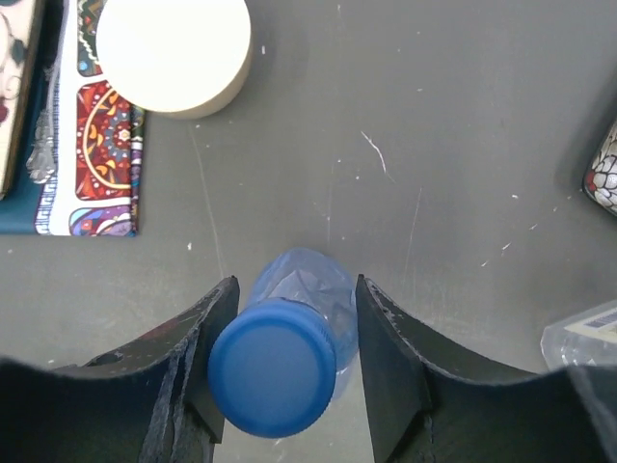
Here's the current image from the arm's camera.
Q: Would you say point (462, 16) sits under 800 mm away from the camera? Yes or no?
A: yes
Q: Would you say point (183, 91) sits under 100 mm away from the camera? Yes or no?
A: no
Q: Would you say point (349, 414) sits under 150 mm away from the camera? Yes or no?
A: no
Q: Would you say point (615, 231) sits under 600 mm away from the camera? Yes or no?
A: yes
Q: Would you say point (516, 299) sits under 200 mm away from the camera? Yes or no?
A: no
